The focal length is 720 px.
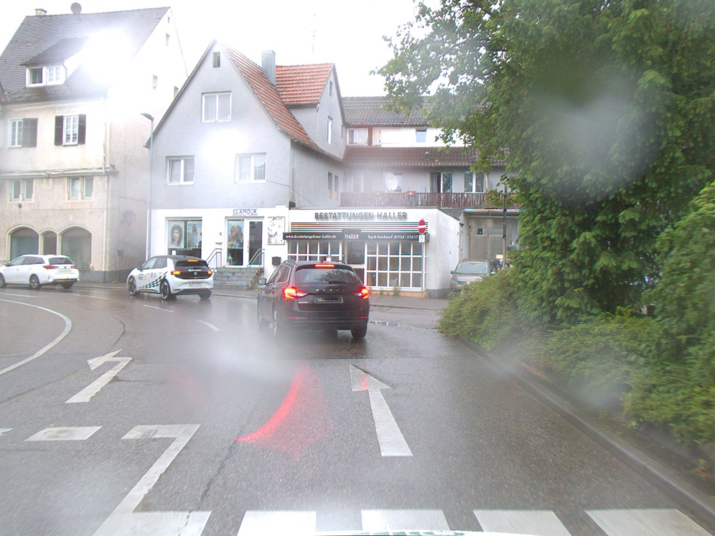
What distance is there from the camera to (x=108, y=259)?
37.5m

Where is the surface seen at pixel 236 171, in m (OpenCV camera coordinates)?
(-5.84, -4.47, 35.04)

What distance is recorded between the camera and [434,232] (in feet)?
104

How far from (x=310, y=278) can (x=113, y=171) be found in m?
27.6

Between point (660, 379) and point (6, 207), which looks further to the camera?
point (6, 207)

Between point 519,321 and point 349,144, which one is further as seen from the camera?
point 349,144

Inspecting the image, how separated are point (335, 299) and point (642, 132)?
6.61 metres

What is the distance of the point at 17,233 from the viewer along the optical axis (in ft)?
130

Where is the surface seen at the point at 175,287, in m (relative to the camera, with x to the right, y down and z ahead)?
(-6.44, 0.65, 25.73)

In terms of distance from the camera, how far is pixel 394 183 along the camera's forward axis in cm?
4157

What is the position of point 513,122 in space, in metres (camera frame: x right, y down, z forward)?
(2.01, -1.79, 9.28)

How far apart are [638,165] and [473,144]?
12856mm

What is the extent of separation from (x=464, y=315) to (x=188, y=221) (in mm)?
24505

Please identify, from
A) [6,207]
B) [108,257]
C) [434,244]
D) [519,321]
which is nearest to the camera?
[519,321]

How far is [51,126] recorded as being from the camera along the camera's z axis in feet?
127

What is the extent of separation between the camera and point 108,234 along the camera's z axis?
123ft

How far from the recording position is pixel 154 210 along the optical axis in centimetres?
3639

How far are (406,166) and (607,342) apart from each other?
35.6 m

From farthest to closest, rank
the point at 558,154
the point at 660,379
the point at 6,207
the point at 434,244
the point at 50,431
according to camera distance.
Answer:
the point at 6,207 > the point at 434,244 > the point at 558,154 > the point at 50,431 > the point at 660,379

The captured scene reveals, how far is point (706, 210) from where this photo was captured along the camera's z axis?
554 centimetres

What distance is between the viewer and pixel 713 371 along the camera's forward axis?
5.26m

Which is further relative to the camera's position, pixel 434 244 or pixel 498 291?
pixel 434 244

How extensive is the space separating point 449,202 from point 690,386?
118ft
